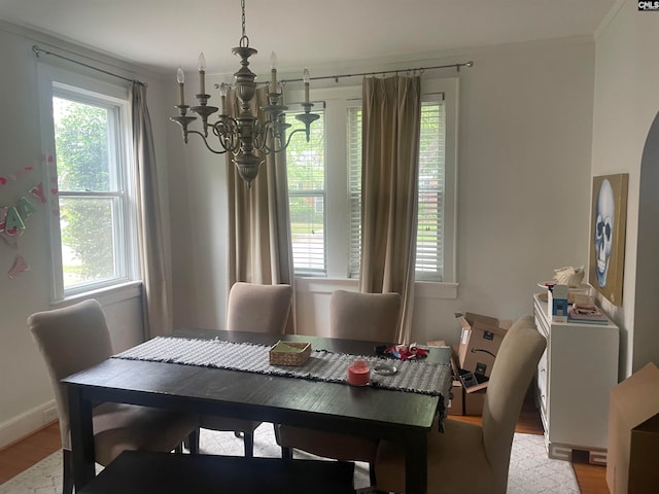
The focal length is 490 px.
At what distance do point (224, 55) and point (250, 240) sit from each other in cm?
149

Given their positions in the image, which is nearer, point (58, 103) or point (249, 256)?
point (58, 103)

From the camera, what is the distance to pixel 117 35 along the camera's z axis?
10.9 ft

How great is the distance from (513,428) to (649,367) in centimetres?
96

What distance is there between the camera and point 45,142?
329 cm

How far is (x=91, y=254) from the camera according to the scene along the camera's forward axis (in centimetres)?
381

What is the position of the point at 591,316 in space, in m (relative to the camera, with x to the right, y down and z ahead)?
(1.50, 0.40, 2.82)

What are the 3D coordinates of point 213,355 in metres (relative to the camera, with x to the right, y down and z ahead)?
(-0.57, 0.54, 2.44)

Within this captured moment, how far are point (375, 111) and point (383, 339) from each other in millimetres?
1824

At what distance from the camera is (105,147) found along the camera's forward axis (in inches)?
155

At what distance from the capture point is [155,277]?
4.16 m

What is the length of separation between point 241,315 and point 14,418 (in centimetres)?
158

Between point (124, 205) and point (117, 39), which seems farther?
point (124, 205)

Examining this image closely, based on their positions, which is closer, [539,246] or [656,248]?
[656,248]

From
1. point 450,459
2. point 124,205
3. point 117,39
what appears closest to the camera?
point 450,459

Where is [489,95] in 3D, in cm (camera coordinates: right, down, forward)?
(119, -113, 366)

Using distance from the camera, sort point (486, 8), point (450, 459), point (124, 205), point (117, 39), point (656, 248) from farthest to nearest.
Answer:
point (124, 205), point (117, 39), point (486, 8), point (656, 248), point (450, 459)

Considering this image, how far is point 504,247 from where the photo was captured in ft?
12.2

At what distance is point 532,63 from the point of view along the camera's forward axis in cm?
355

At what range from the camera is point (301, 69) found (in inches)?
159

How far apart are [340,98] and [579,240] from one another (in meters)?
2.12

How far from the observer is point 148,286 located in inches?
162

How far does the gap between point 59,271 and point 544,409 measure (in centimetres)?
331
